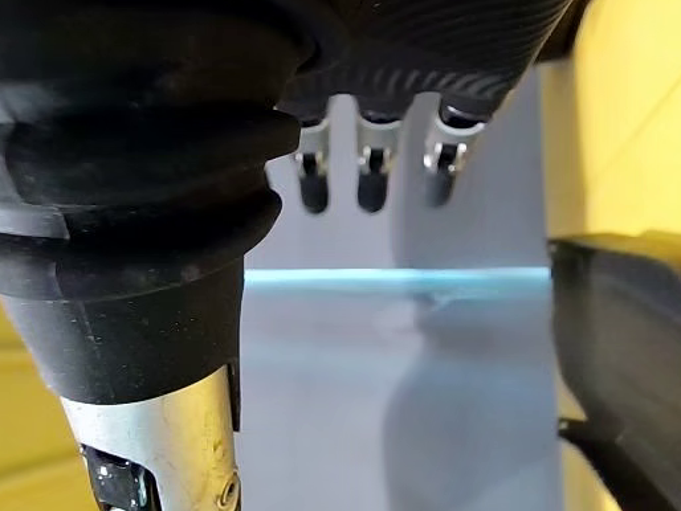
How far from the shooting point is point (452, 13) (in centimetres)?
7.7

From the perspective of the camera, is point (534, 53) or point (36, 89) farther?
point (534, 53)

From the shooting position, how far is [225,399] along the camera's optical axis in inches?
3.55

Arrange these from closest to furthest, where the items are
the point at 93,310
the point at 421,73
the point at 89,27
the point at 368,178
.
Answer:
the point at 89,27 → the point at 93,310 → the point at 421,73 → the point at 368,178

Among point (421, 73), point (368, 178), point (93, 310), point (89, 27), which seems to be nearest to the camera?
point (89, 27)

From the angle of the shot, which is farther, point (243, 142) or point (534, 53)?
point (534, 53)

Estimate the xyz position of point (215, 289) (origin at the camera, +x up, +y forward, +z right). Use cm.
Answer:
(-0.6, 7.5, -2.4)

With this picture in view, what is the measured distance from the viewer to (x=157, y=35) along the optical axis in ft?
0.147

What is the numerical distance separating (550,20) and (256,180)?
0.225 ft

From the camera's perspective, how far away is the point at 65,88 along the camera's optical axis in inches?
1.78

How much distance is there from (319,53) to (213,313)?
51 mm

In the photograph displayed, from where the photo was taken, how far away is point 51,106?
0.047 metres

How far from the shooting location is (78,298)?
6.2cm

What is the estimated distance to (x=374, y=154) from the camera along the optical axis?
16.7cm

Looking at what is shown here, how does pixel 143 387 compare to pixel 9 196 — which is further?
pixel 143 387

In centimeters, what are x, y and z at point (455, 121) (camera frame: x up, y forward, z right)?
(4.5, 13.7, 3.8)

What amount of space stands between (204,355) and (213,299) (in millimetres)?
14

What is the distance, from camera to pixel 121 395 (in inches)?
2.99

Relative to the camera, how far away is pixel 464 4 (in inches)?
2.96

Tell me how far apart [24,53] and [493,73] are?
3.64 inches

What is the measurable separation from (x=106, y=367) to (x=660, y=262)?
0.801 feet

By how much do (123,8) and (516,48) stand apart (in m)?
0.080

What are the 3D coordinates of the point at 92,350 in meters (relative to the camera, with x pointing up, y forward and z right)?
(-0.017, 0.070, -0.045)
